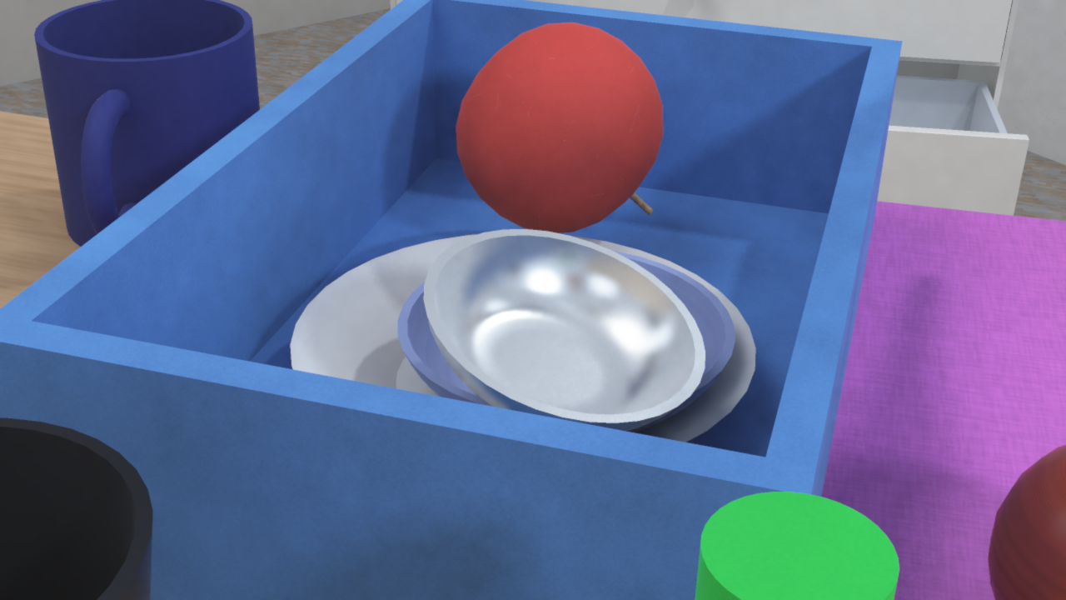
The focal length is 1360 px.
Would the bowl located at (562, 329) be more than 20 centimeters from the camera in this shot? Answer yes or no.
Yes
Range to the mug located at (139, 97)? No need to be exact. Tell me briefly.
Somewhere near 48 centimeters.
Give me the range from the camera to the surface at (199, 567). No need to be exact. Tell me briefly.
Somewhere near 34 centimeters.
